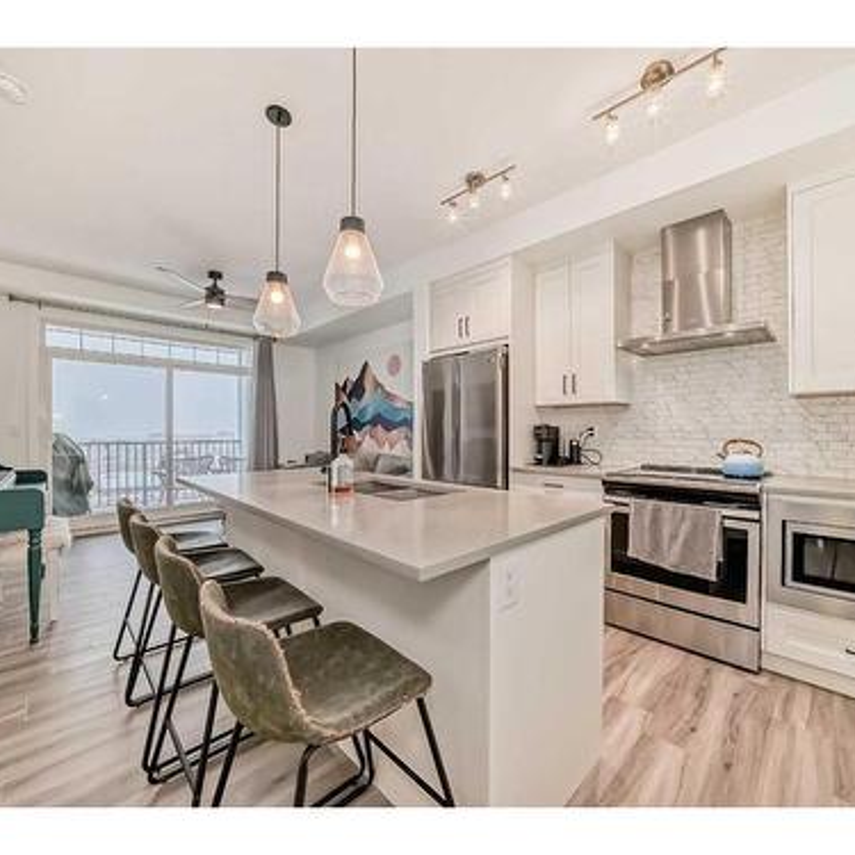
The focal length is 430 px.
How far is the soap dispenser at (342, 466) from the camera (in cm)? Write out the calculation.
Opposite edges: (344, 438), (343, 492)
Real size ≈ 24.8 cm
Size in the image = √((344 - 343)² + (492 - 438)²) = 54 px
Distance from the camera = focal length × real size / size in the image = 430 × 24.8 / 54 = 197.5 cm
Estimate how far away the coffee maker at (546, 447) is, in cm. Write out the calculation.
Opposite edges: (546, 424), (546, 465)
Real size ≈ 33.0 cm
Size in the image = 465 - 424 = 41 px
Distance from the camera = focal length × real size / size in the image = 430 × 33.0 / 41 = 346.1 cm
